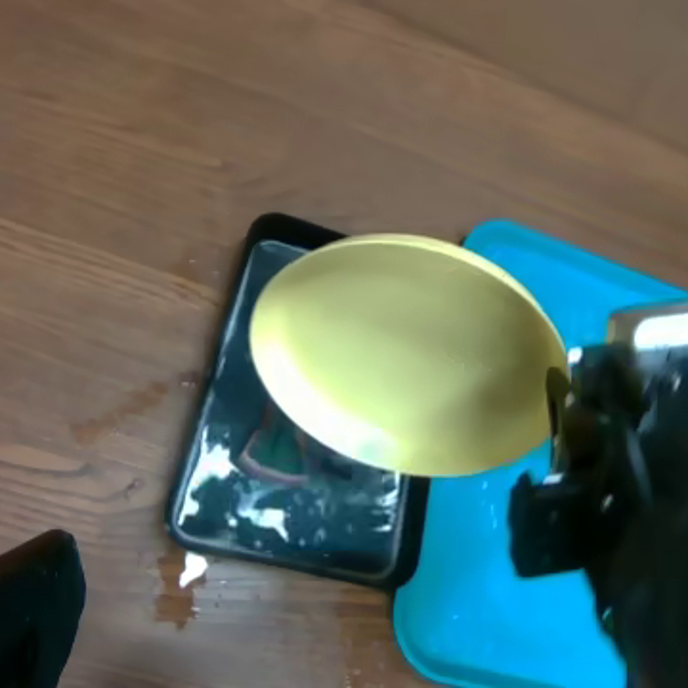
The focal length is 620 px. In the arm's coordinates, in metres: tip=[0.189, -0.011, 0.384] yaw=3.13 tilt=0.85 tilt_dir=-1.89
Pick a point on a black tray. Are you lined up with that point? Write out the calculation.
Black tray: at (278, 505)
Going straight down, the gripper lands at: (201, 561)
Offset right in the picture ~ 0.051 m
Offset up in the picture ~ 0.041 m
Picture right, in the arm's axes = (cos(yaw), sin(yaw)) = (cos(3.13), sin(3.13)) = (-1.000, 0.012)
Picture up, in the arm's axes = (-sin(yaw), cos(yaw)) = (-0.012, -1.000)
Move = offset right * picture right + offset up * picture up = 0.051 * (-1.000, 0.012) + 0.041 * (-0.012, -1.000) = (-0.051, -0.040) m
New position = tip + move = (0.189, -0.011) + (-0.051, -0.040) = (0.138, -0.051) m
Length of the move = sqrt((-0.051)**2 + (-0.040)**2) = 0.065 m
Lined up (within 0.02 m)? 0.065 >= 0.02, so no
